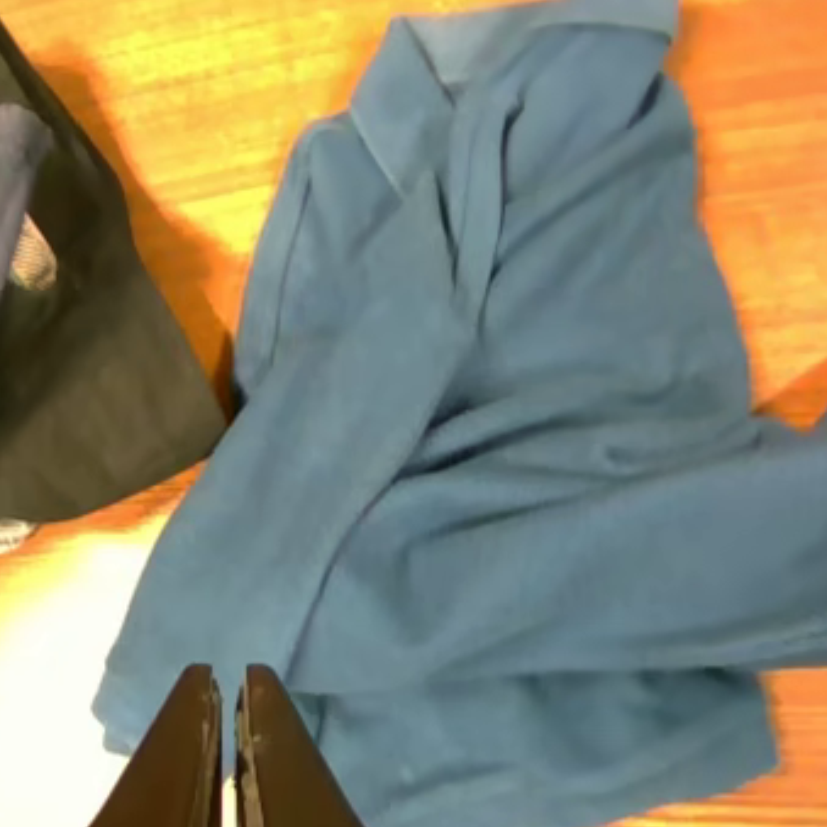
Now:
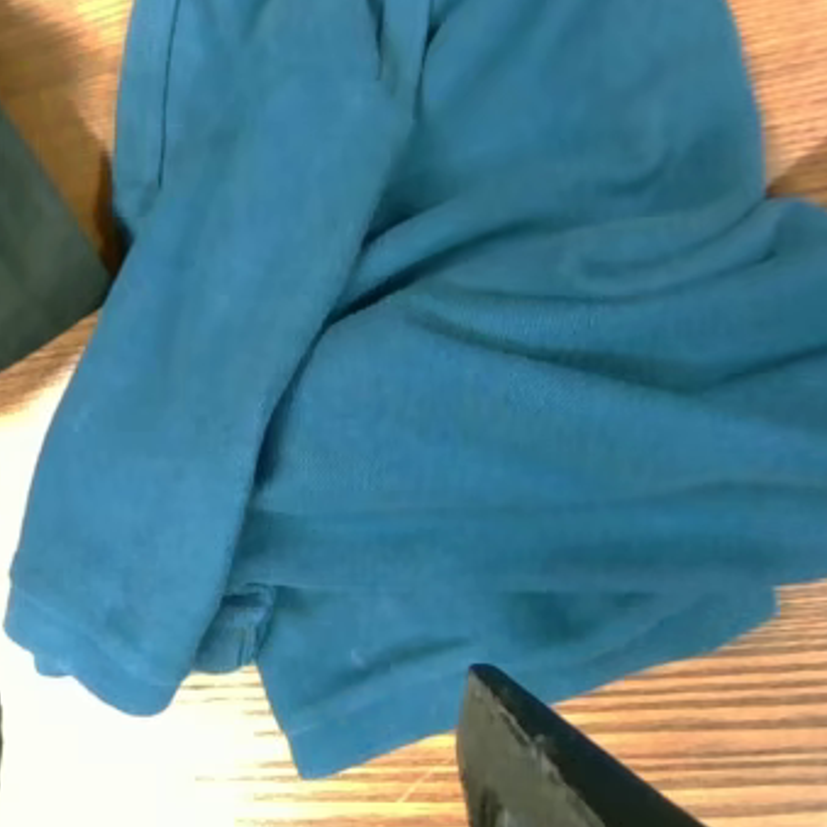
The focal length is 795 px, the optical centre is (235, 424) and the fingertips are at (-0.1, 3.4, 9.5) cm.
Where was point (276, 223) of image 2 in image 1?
[362, 400]
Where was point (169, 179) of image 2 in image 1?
[279, 358]
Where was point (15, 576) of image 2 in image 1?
[110, 663]
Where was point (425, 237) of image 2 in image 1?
[484, 424]
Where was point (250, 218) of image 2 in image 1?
[342, 394]
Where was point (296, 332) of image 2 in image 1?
[370, 483]
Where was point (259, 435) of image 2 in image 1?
[328, 559]
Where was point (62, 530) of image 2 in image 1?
[154, 626]
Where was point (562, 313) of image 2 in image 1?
[588, 486]
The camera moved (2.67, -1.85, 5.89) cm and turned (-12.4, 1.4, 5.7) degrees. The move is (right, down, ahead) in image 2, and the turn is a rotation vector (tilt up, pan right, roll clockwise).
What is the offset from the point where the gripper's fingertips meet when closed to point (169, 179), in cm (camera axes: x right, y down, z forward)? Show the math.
Same point in image 1: (279, 358)
Lens distortion: small
Corrected for the turn = (279, 358) rotated by (12.4, -1.4, -5.7) degrees = (245, 176)
Disparity in x = 245 − 169 = 76 px
Pixels from centre = 245 − 235 = 10 px
Depth = (focal length × move right − pixels from centre × move ahead) / disparity = (795 × 2.67 − 10 × 5.89) / 76 = (2122.65 − 58.9) / 76 = 2063.75 / 76 = 27.2 cm
Right of the camera = (x − centre x) × depth / focal length = (169 − 235) × 27.2 / 795 = -2.3 cm
Down from the camera = (y − centre y) × depth / focal length = (179 − 424) × 27.2 / 795 = -8.4 cm
Offset = (right, down, depth) − fingertips = (-2.3, -8.4, 27.2) − (-0.1, 3.4, 9.5) = (-2.2, -11.8, 17.7) cm
Between the fingers? no
